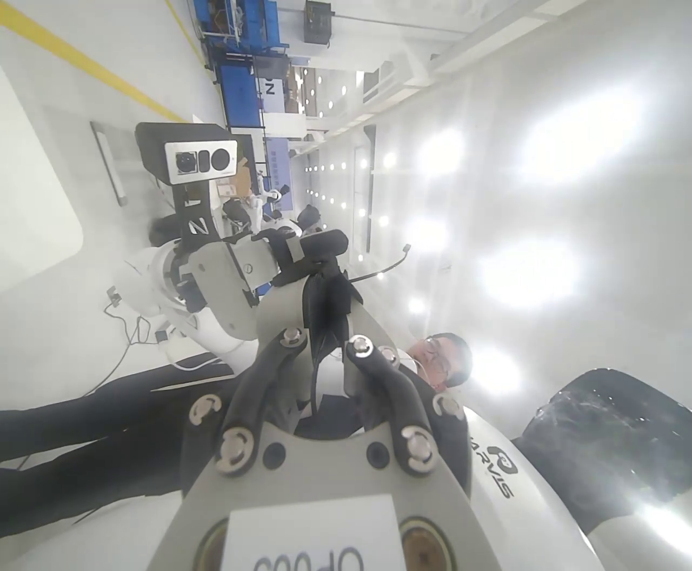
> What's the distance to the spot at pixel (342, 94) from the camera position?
~6352 mm
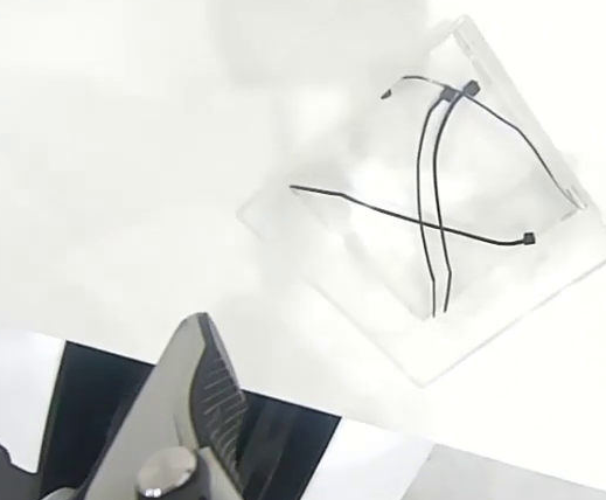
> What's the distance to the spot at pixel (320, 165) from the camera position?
~211 mm
